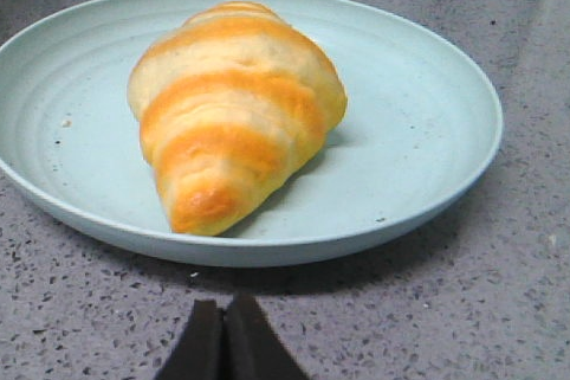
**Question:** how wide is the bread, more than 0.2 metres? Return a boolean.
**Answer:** false

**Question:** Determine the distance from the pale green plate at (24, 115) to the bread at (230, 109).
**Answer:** roughly 0.097 metres

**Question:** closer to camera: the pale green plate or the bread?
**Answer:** the bread

